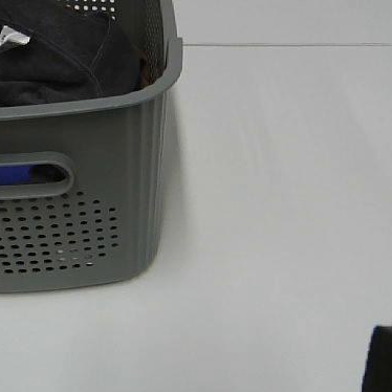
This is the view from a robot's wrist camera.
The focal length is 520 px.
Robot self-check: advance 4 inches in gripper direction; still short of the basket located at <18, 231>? Yes.
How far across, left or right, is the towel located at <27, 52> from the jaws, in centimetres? left: 11.2
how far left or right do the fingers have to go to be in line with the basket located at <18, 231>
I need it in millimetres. left: 98
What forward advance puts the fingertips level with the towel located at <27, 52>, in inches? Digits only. 15.0
